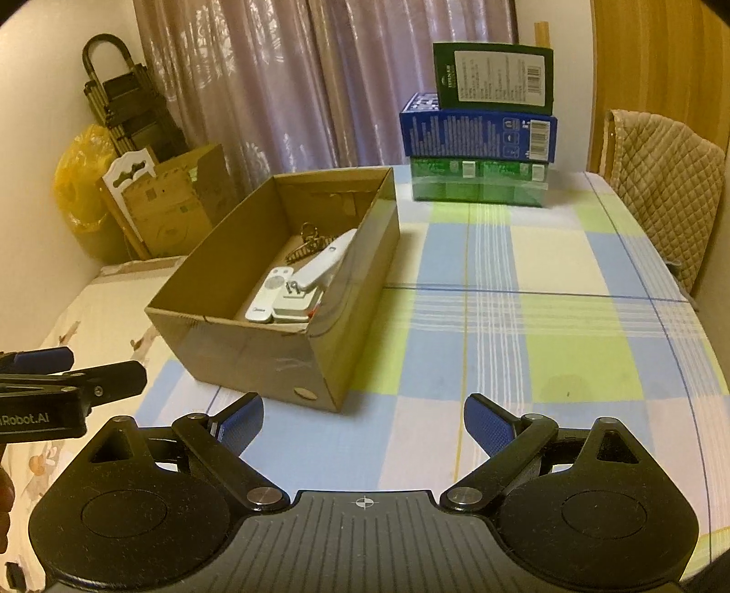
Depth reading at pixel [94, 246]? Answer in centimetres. 130.0cm.
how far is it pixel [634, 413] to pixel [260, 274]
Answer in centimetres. 57.2cm.
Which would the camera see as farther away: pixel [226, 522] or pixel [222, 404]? Pixel [222, 404].
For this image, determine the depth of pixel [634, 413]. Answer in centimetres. 28.1cm.
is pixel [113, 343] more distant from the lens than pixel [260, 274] Yes.
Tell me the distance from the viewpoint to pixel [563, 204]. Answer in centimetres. 58.6cm.
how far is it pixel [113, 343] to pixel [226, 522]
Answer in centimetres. 122.2cm.
